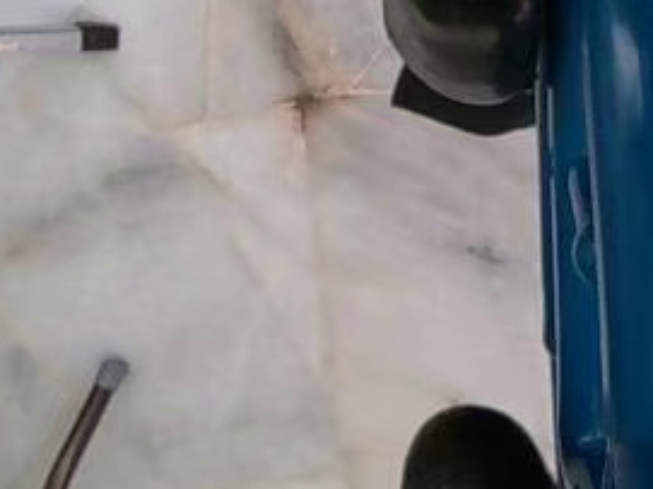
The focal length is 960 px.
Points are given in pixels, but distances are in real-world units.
- Judging from the image, how far is point column 644, row 215 from point column 345, row 30?
- around 0.793 m
- How much farther into the scene does point column 3, row 427 lie than point column 283, row 148?
- around 0.217 m
- which of point column 345, row 30 and point column 644, row 215 does the camera see from farther away
- point column 345, row 30
- how far away is point column 283, row 148 from point column 413, row 160
- around 0.121 m
